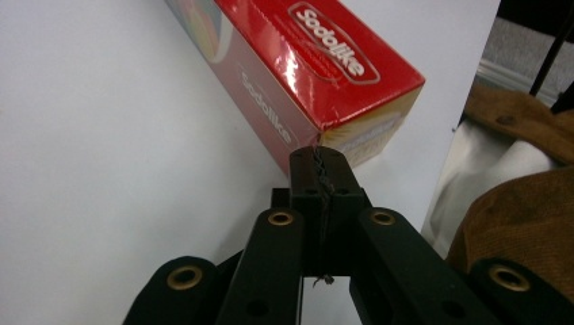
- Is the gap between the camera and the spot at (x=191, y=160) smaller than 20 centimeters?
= yes
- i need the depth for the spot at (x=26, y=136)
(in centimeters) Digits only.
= 14.9
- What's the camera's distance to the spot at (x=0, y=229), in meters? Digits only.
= 0.126
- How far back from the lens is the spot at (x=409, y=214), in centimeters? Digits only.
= 14.4
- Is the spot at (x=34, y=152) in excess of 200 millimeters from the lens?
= no
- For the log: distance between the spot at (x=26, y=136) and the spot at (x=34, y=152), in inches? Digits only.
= 0.5
